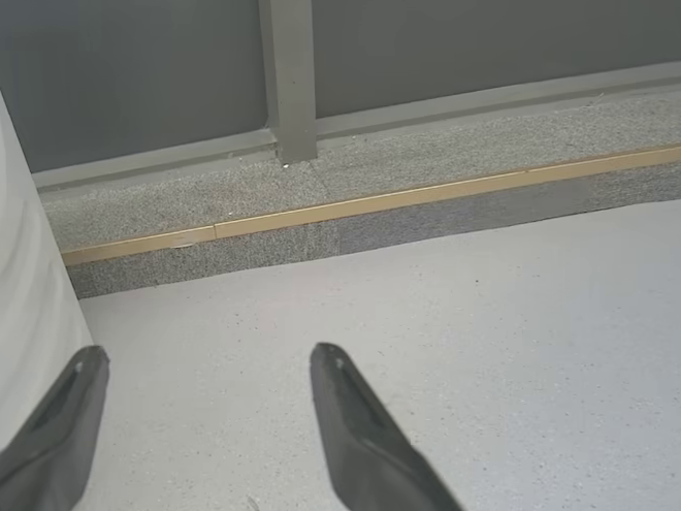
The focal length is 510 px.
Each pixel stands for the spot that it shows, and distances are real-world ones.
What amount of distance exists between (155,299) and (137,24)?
1.895ft

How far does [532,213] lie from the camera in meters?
1.152

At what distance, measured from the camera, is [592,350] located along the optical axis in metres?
0.831

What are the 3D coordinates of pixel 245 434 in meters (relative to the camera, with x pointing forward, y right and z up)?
(0.684, -0.129, -0.249)

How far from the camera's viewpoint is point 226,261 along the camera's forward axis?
1013 mm

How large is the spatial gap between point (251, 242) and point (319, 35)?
48.6cm

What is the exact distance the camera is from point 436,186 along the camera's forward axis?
1076mm

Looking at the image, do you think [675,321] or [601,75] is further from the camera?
[601,75]

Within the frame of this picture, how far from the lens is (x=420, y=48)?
1243 mm

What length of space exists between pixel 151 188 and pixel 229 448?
66.5 centimetres

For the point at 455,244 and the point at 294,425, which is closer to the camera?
the point at 294,425

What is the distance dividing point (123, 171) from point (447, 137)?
74.5 cm

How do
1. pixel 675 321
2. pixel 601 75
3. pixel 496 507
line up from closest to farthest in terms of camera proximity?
pixel 496 507 < pixel 675 321 < pixel 601 75

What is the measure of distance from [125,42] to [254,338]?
27.07 inches

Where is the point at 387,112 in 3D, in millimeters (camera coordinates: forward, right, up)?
(1286, 102, 335)

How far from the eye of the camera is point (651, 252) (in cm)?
105.1

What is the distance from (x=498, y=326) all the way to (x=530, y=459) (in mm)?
252

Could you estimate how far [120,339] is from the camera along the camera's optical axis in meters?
0.852

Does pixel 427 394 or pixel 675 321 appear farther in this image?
pixel 675 321

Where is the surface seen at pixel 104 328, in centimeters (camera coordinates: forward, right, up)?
(87.4, -43.3, -13.7)

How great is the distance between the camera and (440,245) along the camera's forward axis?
1.098m

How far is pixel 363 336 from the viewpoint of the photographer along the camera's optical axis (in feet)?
2.833

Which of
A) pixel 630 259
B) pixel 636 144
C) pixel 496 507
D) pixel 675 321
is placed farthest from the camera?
pixel 636 144
